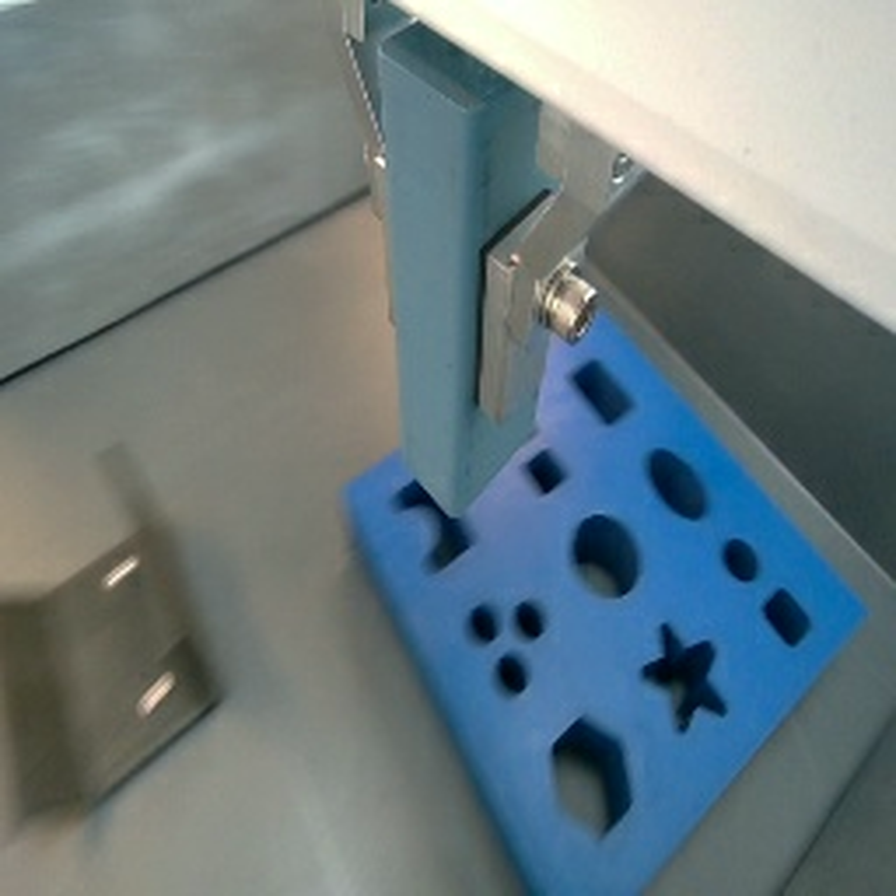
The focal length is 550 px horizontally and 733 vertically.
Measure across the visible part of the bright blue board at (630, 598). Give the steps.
Physical span ~ 22.9 cm
Edge pixels: (450, 716), (773, 505)
Span in pixels = sqrt((773 - 450)**2 + (716 - 505)**2) = 386 px
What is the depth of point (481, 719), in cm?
29.1
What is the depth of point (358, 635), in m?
0.364
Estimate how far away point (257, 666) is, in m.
0.355
